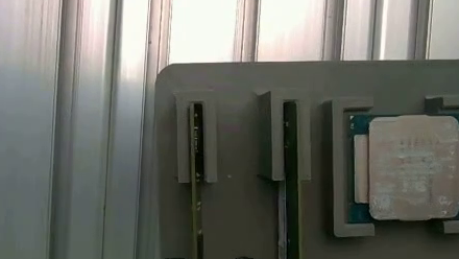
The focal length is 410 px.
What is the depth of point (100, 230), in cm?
19.0
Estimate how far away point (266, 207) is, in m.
0.180
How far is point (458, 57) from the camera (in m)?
0.191
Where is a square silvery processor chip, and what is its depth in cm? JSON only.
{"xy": [415, 172], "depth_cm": 16.9}
